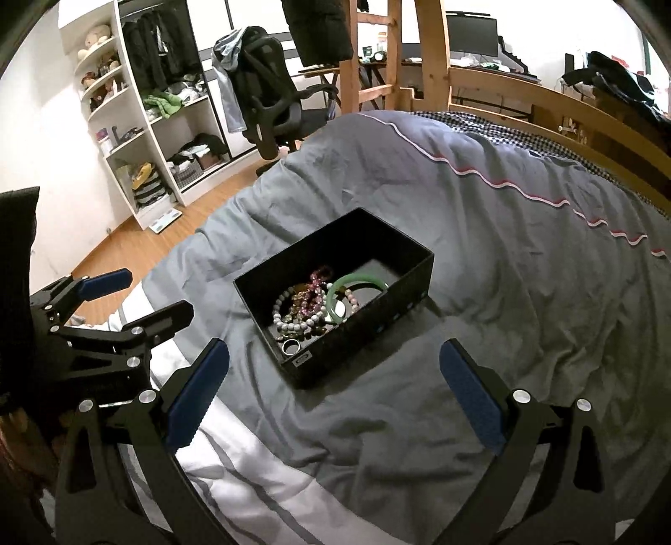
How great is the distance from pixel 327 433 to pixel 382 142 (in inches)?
16.17

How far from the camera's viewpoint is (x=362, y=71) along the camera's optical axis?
138.4cm

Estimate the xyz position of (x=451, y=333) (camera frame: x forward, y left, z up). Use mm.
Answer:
(248, -121, -66)

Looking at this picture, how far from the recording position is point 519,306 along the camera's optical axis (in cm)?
24.2

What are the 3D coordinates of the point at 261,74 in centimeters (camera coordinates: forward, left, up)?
(104.2, 39.4, 104.0)

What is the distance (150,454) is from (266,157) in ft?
5.321

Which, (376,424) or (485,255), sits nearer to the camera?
(376,424)

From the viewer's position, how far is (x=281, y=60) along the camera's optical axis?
98.8cm

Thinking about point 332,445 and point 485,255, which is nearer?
point 332,445

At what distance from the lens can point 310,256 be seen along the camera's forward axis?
0.299 meters

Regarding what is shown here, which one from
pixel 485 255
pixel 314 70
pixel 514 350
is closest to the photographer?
pixel 514 350

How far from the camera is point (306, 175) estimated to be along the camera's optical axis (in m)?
0.350

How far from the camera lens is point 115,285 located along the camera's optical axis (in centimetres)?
16.9

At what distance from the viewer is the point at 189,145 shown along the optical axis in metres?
1.912

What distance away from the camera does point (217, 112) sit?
164.5cm

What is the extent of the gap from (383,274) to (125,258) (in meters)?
1.992

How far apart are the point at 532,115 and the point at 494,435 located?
1.901 meters
